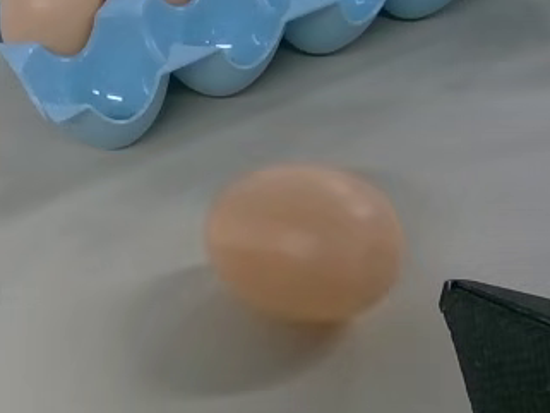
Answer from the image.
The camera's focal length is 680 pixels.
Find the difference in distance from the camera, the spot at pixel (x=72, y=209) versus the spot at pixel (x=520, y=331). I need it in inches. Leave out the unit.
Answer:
5.4
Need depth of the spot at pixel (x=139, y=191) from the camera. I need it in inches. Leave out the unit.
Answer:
9.1
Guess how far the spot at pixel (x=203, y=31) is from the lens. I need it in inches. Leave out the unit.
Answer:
10.0
